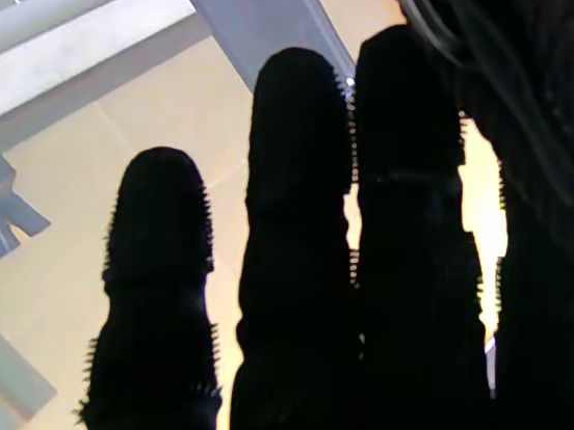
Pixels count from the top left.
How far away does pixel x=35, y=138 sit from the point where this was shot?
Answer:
It's about 32.9 centimeters away.
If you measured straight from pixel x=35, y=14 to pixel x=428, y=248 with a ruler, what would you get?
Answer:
30.0 centimeters
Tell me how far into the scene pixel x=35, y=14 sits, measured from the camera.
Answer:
Around 32.8 centimeters.
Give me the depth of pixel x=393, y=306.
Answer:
Roughly 10.0 centimeters.
